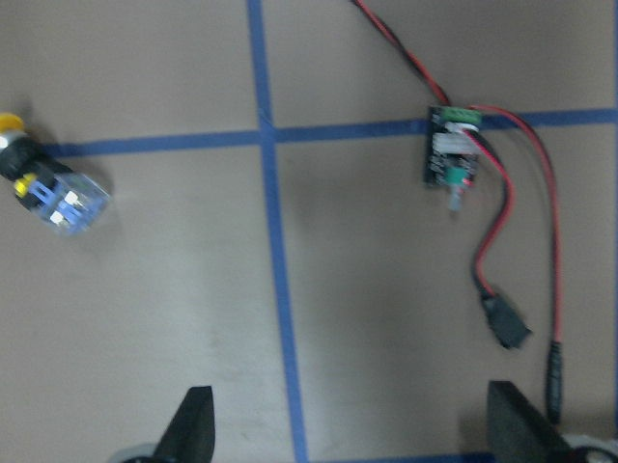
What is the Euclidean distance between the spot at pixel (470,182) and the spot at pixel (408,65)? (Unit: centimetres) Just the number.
8.8
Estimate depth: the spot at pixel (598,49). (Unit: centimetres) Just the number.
29.2
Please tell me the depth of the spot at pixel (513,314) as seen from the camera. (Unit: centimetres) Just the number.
30.7
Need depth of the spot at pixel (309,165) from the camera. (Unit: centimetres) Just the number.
30.3
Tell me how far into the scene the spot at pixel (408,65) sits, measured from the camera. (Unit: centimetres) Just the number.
29.4
